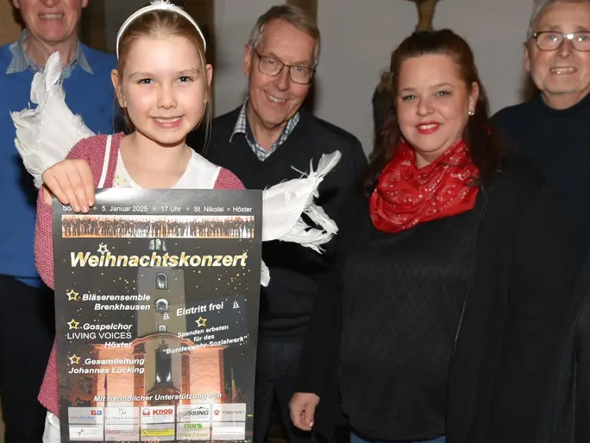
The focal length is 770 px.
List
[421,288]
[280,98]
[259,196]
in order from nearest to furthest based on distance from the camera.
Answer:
[259,196] → [421,288] → [280,98]

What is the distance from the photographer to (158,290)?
4.82ft

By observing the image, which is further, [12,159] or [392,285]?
[12,159]

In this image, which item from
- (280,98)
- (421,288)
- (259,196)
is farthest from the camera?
(280,98)

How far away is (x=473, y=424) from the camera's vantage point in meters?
2.06

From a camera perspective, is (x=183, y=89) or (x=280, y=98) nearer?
(x=183, y=89)

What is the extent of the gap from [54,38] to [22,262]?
31.7 inches

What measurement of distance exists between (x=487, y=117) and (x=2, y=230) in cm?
168

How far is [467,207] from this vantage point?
2076 mm

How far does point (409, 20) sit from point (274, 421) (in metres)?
3.43

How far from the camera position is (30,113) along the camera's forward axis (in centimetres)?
162

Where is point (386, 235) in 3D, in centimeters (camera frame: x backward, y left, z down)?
(-219, -25, 4)

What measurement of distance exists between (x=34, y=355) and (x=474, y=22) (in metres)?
4.53

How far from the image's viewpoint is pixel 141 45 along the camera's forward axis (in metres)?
1.51

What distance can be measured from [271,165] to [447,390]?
1.00 metres

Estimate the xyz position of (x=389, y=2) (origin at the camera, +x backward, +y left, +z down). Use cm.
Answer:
(-619, -71, -168)

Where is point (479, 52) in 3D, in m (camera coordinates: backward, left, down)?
(-6.10, -1.38, -1.27)

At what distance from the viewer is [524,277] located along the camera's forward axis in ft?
6.68

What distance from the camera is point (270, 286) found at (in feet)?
8.71

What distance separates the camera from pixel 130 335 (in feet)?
4.87

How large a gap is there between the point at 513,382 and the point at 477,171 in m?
0.56

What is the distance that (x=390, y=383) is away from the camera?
7.01ft

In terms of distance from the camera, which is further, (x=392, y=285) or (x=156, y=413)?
(x=392, y=285)
